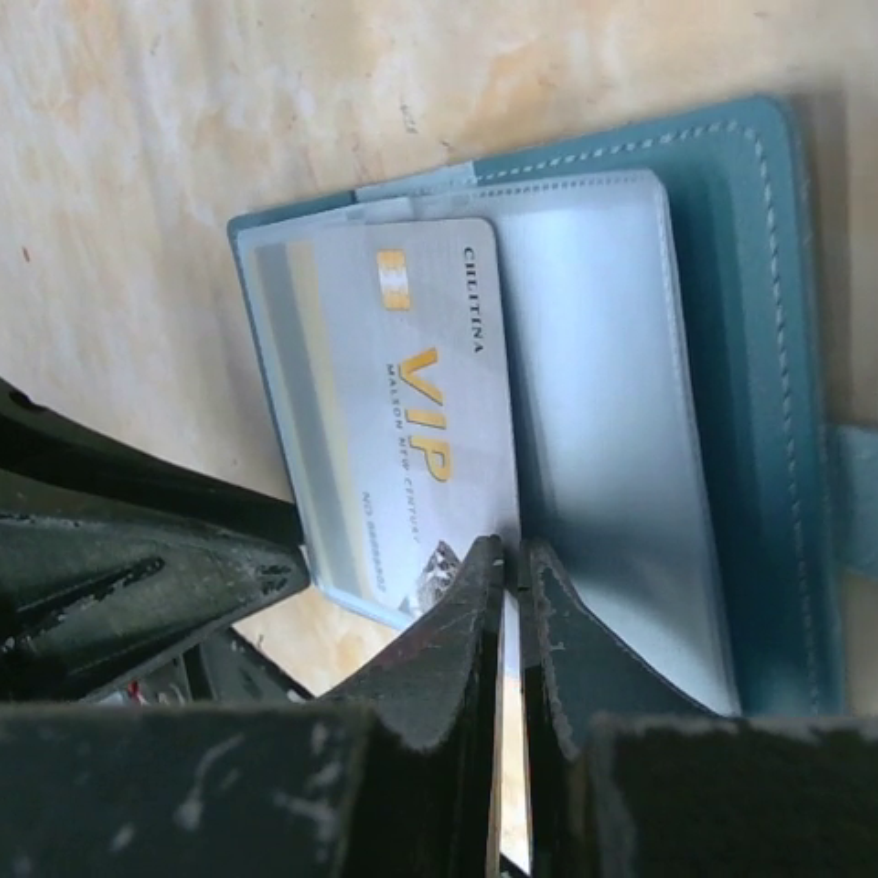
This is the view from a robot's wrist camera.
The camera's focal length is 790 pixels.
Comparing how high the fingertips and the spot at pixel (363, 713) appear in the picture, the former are higher.
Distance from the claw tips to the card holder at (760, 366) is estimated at 6 centimeters.
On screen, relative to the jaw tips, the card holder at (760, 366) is higher.
